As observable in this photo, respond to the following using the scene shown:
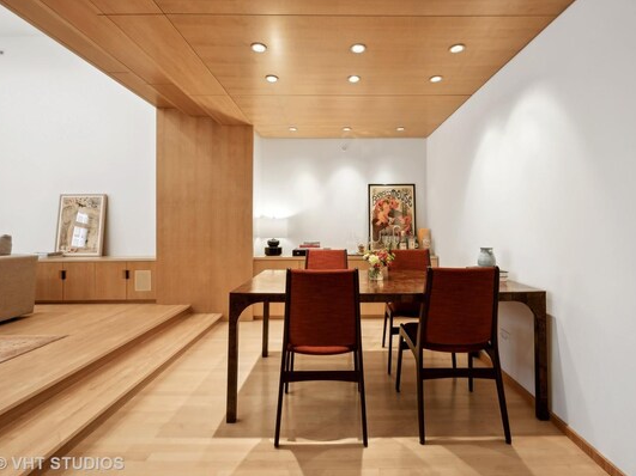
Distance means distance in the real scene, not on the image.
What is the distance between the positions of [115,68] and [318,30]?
2104mm

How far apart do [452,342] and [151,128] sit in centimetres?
529

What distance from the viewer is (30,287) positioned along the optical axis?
411cm

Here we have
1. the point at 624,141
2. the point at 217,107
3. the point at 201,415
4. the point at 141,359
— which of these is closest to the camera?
the point at 624,141

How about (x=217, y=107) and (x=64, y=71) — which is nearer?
(x=217, y=107)

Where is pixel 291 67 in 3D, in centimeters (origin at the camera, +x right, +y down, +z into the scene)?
(-22, -149, 291)

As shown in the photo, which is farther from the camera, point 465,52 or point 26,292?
point 26,292

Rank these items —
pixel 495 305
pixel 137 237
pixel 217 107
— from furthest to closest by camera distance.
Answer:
pixel 137 237, pixel 217 107, pixel 495 305

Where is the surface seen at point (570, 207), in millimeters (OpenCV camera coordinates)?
(1576, -190, 1988)

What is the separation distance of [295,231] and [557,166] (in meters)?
3.80

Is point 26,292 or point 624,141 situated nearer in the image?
point 624,141

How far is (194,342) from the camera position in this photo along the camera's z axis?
3.83 meters

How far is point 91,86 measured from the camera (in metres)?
5.33

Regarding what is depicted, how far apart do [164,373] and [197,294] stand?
1617mm

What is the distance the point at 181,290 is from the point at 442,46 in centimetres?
416

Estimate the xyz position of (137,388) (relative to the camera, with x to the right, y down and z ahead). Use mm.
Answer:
(-1416, 1184, 2733)

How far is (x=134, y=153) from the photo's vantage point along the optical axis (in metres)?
5.30

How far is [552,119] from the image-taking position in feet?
7.09

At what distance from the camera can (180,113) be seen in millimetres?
4553

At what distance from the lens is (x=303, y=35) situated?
241cm

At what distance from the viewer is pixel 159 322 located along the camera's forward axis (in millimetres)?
3910

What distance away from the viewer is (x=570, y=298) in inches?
79.0

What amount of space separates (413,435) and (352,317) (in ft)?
2.81
